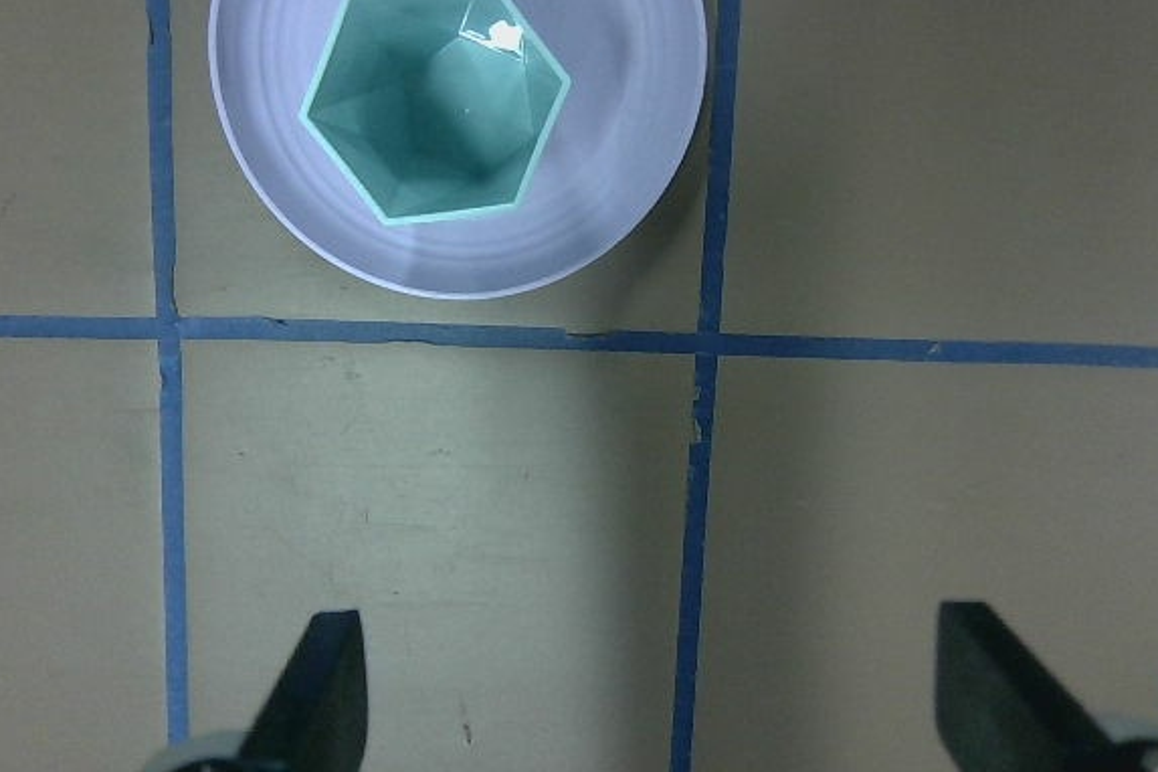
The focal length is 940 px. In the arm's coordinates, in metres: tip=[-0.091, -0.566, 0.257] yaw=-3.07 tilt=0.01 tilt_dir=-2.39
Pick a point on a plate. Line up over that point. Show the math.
Plate: at (609, 104)
Where the gripper would land: (597, 357)
Error right in the picture ≈ 0.007 m
Error up in the picture ≈ 0.112 m
Picture right, in the arm's axes = (cos(yaw), sin(yaw)) = (cos(-3.07), sin(-3.07)) = (-0.997, -0.072)
Picture up, in the arm's axes = (-sin(yaw), cos(yaw)) = (0.072, -0.997)
Move = error right × picture right + error up × picture up = 0.007 × (-0.997, -0.072) + 0.112 × (0.072, -0.997) = (0.001, -0.112) m
Goal = tip + move = (-0.091, -0.566) + (0.001, -0.112) = (-0.090, -0.678) m
Distance to move = √(0.001² + (-0.112)²) = 0.112 m
Lined up already (within 0.02 m)? 0.112 ≥ 0.02, so no
